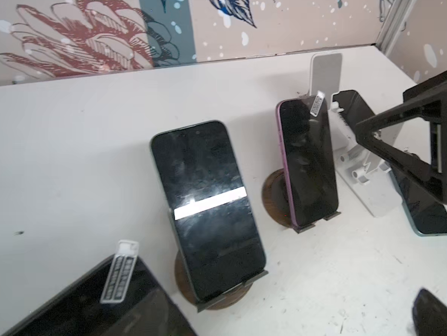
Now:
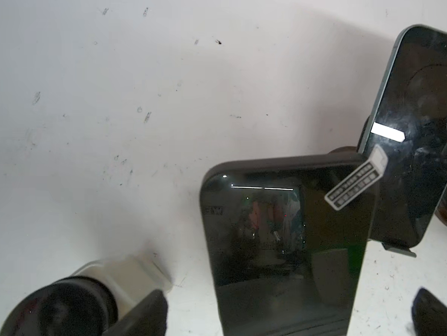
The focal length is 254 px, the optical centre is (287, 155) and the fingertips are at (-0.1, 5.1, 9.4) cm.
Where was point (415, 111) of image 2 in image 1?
[194, 183]
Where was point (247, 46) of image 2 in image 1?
[57, 214]
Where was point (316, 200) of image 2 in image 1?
[96, 310]
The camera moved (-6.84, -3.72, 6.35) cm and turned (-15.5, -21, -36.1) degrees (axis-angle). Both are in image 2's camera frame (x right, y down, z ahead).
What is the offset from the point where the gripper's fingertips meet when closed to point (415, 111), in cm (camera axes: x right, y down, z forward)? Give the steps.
In image 1: (194, 183)
Lens distortion: small
Without the rotation = (194, 183) rotated by (15.5, 21, 36.1) degrees = (307, 88)
Parallax in x = 307 - 415 = -108 px
Pixels from centre = 307 - 287 = 20 px
Depth = (focal length * move right - pixels from centre * move ahead) / parallax = (254 * (-6.84) - 20 * 6.35) / (-108) = (-1737.36 - 127) / (-108) = -1864.36 / (-108) = 17.3 cm
Right of the camera ≈ 8.7 cm
Down from the camera ≈ -2.8 cm
From the fingertips = (right, down, depth) - fingertips = (8.7, -2.8, 17.3) - (-0.1, 5.1, 9.4) = (8.8, -7.9, 7.9) cm
Is that point where the fingertips would close? no
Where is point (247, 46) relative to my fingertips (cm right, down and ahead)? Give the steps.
In image 1: (57, 214)
Lens distortion: small
Without the rotation = (57, 214) rotated by (15.5, 21, 36.1) degrees = (206, 48)
Parallax in x = 206 - 247 = -41 px
Pixels from centre = 206 - 287 = -81 px
Depth = (focal length * move right - pixels from centre * move ahead) / parallax = (254 * (-6.84) - (-81) * 6.35) / (-41) = (-1737.36 - (-514.35)) / (-41) = -1223.01 / (-41) = 29.8 cm
Right of the camera ≈ -4.7 cm
Down from the camera ≈ -11.9 cm
From the fingertips = (right, down, depth) - fingertips = (-4.7, -11.9, 29.8) - (-0.1, 5.1, 9.4) = (-4.6, -17.0, 20.4) cm
Is that point where the fingertips would close? no
